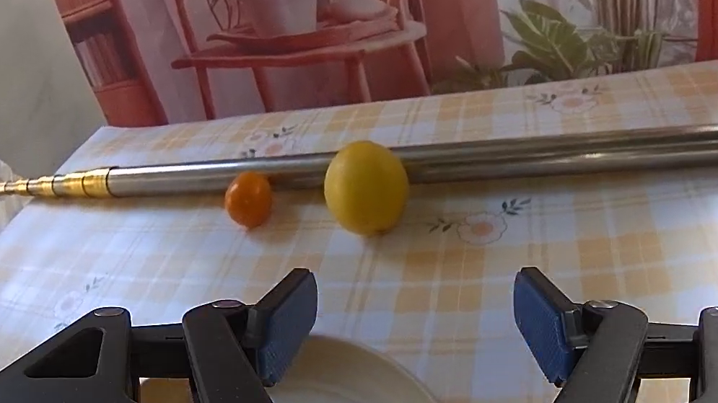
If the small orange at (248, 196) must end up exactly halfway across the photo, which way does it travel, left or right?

right

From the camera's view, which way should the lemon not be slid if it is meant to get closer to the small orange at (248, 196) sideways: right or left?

right

